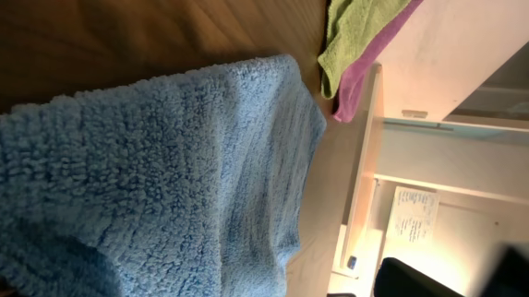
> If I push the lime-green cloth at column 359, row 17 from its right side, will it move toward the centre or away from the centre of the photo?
toward the centre
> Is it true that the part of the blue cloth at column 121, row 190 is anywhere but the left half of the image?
no
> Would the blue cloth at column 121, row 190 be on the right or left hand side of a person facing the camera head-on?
right
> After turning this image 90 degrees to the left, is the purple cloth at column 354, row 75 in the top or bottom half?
top
